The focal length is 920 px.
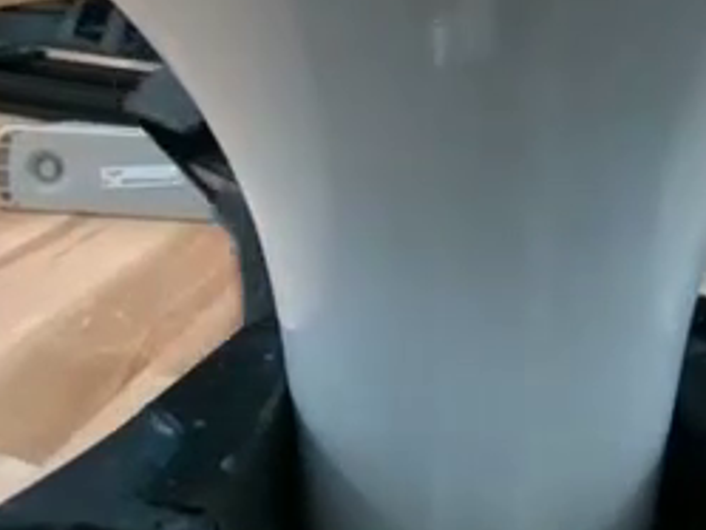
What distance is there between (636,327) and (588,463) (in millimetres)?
12

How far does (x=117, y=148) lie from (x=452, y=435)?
0.301 metres

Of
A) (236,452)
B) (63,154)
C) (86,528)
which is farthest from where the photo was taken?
(63,154)

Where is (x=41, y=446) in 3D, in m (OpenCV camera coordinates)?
(-0.075, 0.043, 0.225)

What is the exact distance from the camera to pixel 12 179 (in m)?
0.349

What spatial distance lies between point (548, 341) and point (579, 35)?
2.3 cm

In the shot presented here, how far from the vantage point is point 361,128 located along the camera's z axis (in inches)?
2.29

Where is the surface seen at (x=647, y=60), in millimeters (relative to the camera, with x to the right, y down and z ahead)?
(18, -12, 54)

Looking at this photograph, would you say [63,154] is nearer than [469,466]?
No

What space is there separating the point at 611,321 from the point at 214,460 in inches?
1.19

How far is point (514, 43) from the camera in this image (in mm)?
53

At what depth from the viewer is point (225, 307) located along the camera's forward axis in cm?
29.8

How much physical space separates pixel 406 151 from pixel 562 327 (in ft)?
0.058

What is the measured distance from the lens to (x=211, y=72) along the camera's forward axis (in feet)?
0.201

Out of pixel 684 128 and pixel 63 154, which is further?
pixel 63 154

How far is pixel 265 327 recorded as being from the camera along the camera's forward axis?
95 millimetres

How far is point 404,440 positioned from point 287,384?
0.014 m

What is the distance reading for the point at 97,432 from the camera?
0.760 feet

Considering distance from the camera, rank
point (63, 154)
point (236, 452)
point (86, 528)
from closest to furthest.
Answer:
point (86, 528) < point (236, 452) < point (63, 154)

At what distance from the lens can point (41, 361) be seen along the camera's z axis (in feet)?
0.851

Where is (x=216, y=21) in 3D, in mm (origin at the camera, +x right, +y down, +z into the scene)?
(-9, -15, 57)

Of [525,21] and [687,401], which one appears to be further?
[687,401]

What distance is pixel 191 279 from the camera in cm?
31.5
